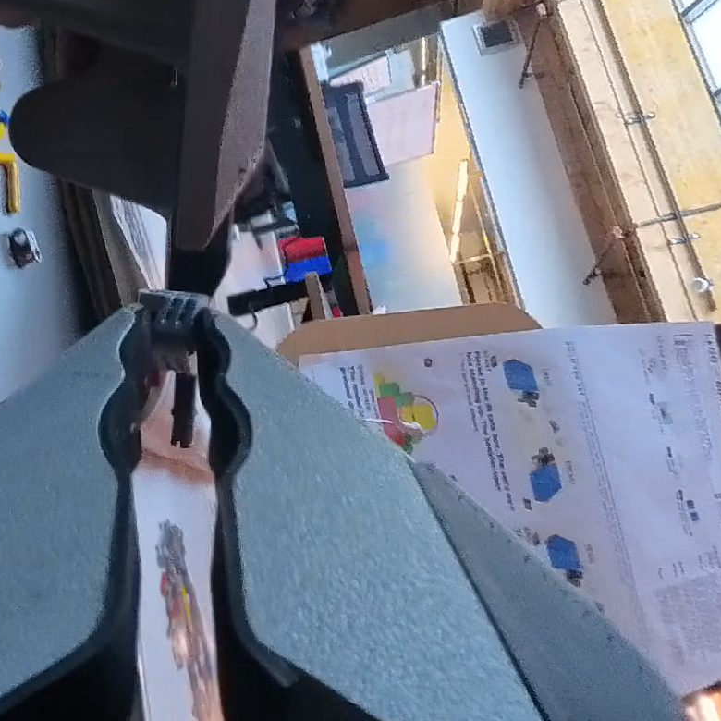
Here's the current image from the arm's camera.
<question>Which object has the greater depth, the point at (174,676) or the point at (316,360)? Reply in plain English.</question>
<answer>That would be the point at (316,360).</answer>
<question>Along the viewing direction, how far away is the point at (493,321)? (Unit: mm) Reply in plain English.</question>
<answer>It's roughly 613 mm from the lens.</answer>
<question>Can you tell how far the point at (285,610) is from the camera? (Unit: mm) Reply in plain English.</question>
<answer>The point at (285,610) sits about 75 mm away.</answer>
<question>Please tell me the depth of the point at (718,619) as seen from the camera. (Unit: mm) Reply in plain English.</question>
<answer>Around 662 mm.</answer>
<question>How far is the point at (90,539) from me, looking through this camera? (Unit: mm) Reply in plain English.</question>
<answer>Roughly 78 mm.</answer>
<question>If you stretched a string from the point at (90,539) straight to the point at (285,610), how long would it be? (Unit: mm) Reply in plain English.</question>
<answer>Somewhere around 23 mm.</answer>
